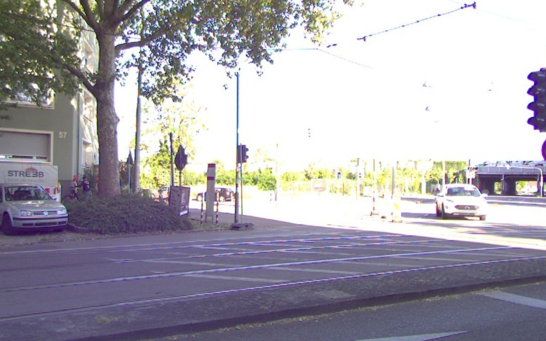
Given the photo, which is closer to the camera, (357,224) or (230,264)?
(230,264)

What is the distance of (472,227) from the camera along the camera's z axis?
18650mm

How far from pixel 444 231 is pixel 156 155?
49759 mm

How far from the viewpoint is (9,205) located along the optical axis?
13833 mm

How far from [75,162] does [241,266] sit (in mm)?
22611

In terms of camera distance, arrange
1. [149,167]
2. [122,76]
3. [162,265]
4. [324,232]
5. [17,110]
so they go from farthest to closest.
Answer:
[149,167] > [17,110] > [122,76] > [324,232] > [162,265]

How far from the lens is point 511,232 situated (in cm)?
1735

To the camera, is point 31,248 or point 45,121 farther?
point 45,121

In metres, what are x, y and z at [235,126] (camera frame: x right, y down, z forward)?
(-1.49, -1.64, 20.26)

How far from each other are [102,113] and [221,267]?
11107 millimetres

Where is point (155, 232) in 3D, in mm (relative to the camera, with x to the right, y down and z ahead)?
(-3314, 1686, 14399)

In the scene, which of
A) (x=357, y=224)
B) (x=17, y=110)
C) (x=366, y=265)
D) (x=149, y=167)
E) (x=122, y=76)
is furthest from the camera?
(x=149, y=167)

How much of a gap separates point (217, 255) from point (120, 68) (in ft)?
34.5

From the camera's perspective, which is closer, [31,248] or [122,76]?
[31,248]

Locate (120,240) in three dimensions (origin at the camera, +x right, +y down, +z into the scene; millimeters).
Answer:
(-3578, 1578, 11885)

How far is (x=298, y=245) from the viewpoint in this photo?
1204 cm

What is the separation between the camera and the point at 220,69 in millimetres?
22150

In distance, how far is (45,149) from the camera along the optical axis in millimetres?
26608

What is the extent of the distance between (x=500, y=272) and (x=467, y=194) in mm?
18749

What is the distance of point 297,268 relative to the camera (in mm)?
8778

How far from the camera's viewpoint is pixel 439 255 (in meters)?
11.2

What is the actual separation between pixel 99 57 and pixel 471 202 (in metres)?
18.1

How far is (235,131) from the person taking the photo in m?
20.3
